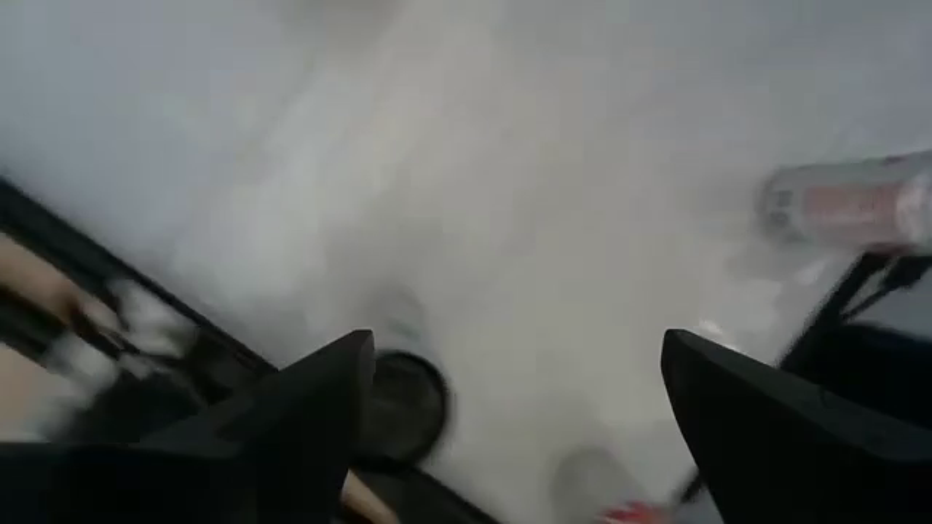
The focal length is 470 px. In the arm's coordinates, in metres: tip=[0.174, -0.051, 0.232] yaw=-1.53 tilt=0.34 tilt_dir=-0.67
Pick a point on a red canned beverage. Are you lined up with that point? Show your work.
Red canned beverage: at (855, 204)
Where the gripper would land: (411, 262)
Offset right in the picture ≈ 0.293 m
Offset up in the picture ≈ 0.040 m
Picture right, in the arm's axes = (cos(yaw), sin(yaw)) = (cos(-1.53), sin(-1.53)) = (0.041, -0.999)
Picture up, in the arm's axes = (-sin(yaw), cos(yaw)) = (0.999, 0.041)
Move = offset right × picture right + offset up × picture up = 0.293 × (0.041, -0.999) + 0.040 × (0.999, 0.041) = (0.052, -0.291) m
Target = tip + move = (0.174, -0.051) + (0.052, -0.291) = (0.226, -0.342) m
Length of the move = √(0.052² + (-0.291)²) = 0.296 m
Lined up (within 0.02 m)? 0.296 ≥ 0.02, so no
